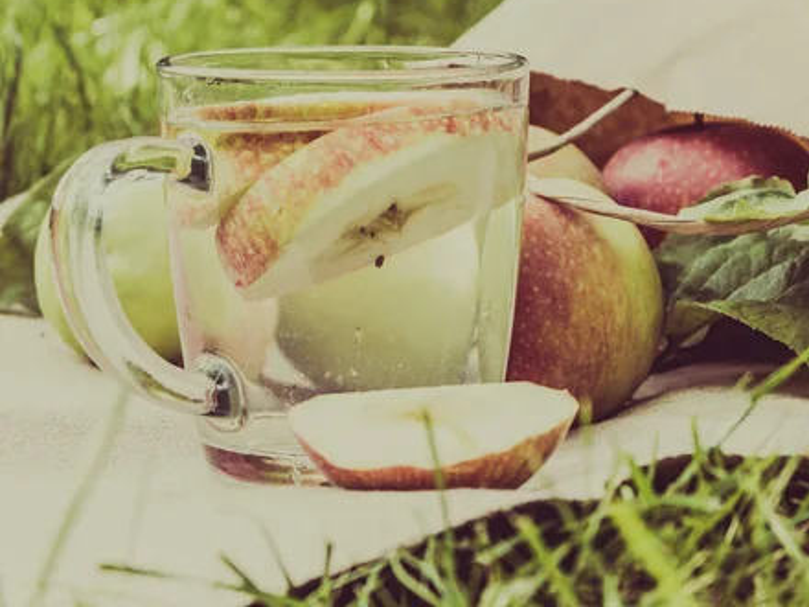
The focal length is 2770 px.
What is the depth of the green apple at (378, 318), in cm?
57.5
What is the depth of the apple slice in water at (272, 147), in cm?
57.2
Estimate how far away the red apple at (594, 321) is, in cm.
62.1
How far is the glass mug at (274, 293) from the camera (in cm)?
57.3
